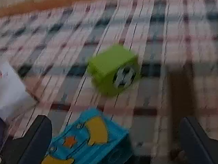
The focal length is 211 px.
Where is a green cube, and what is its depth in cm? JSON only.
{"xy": [114, 73], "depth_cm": 18.9}
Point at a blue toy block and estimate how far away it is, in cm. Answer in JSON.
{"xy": [86, 155], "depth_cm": 12.4}
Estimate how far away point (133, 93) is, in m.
0.20
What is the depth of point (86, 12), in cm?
36.6
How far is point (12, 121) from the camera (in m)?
0.20
